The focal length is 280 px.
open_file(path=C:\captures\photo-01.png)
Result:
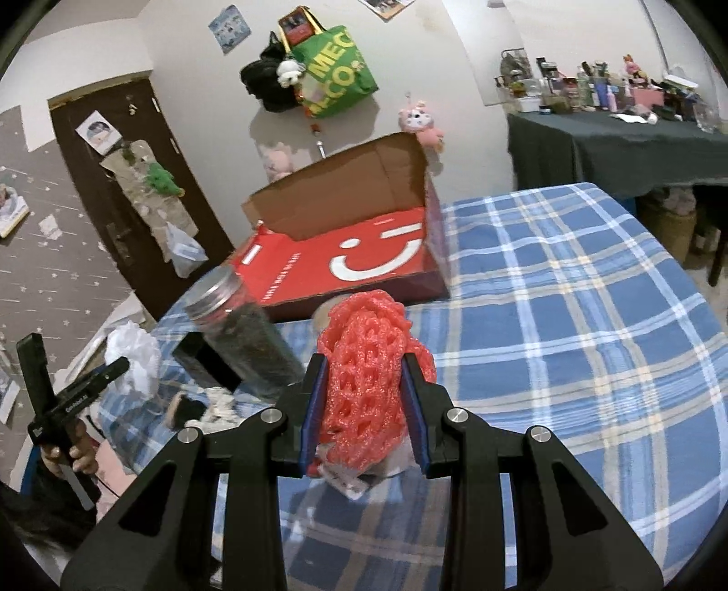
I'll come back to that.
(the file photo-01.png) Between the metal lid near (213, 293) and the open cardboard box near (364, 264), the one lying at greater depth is the open cardboard box.
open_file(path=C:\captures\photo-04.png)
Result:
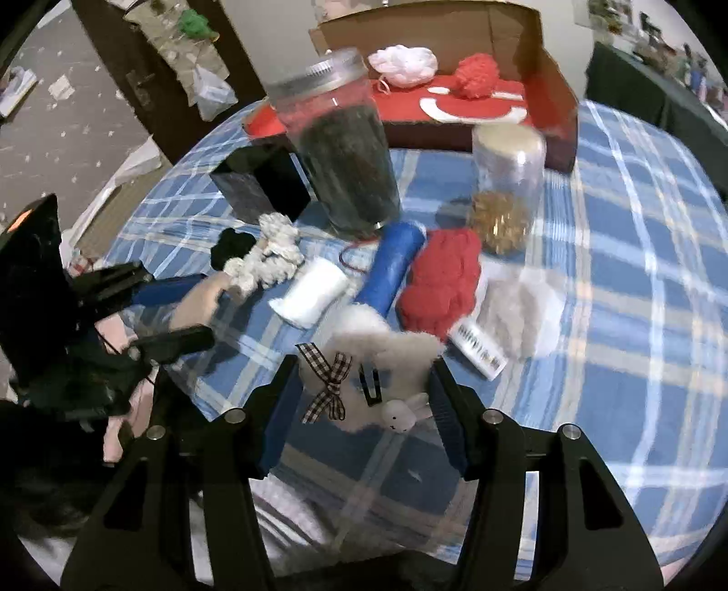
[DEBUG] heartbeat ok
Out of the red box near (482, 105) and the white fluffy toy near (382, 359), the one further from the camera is the red box.
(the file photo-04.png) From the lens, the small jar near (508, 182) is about 118 mm away.
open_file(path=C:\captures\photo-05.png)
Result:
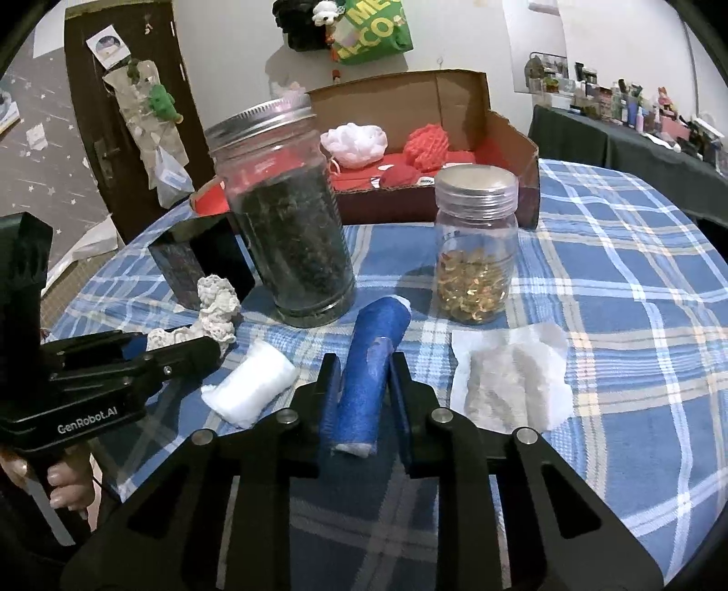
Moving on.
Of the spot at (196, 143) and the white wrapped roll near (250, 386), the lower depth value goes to the white wrapped roll near (250, 386).
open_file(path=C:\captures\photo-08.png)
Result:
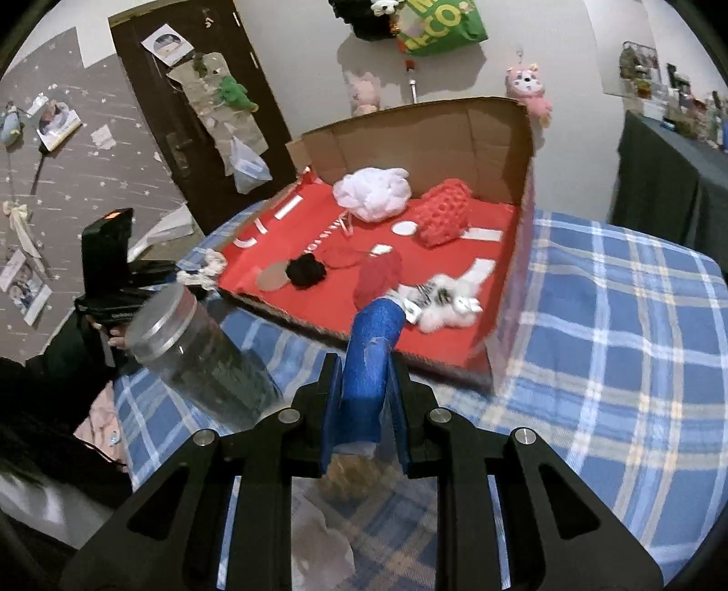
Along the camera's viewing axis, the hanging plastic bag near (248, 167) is 1285 mm out.
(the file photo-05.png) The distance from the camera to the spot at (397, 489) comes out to 89 mm.
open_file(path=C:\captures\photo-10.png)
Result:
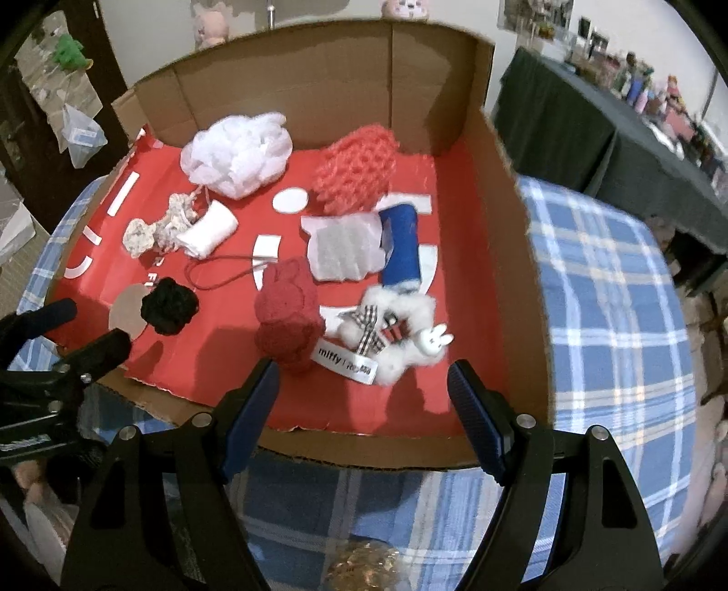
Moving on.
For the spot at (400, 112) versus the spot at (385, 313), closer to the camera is the spot at (385, 313).
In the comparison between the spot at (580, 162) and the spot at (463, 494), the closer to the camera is the spot at (463, 494).
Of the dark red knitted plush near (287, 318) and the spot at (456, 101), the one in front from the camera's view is the dark red knitted plush near (287, 318).
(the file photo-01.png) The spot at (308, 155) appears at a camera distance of 1342 mm.
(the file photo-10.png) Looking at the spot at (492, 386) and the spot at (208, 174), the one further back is the spot at (208, 174).
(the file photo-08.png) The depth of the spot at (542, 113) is 725 mm.
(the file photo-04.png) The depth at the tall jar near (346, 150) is 138 mm.
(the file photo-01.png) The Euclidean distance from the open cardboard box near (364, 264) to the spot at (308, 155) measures 1203 mm.
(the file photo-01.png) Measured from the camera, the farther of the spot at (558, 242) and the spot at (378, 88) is the spot at (378, 88).
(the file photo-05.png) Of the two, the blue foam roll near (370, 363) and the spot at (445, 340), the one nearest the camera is the blue foam roll near (370, 363).
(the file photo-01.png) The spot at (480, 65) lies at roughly 862 mm from the camera.
